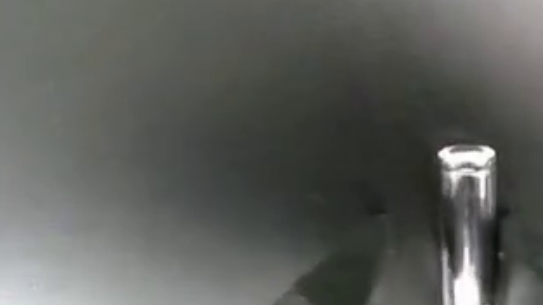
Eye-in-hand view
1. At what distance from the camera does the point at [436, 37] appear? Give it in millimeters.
100 mm
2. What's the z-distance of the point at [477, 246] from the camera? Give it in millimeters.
97 mm
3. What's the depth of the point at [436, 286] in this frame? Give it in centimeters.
11.3 cm
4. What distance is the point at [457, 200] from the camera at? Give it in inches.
3.8 in
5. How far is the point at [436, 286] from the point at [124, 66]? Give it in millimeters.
75 mm
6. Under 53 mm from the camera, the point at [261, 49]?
no
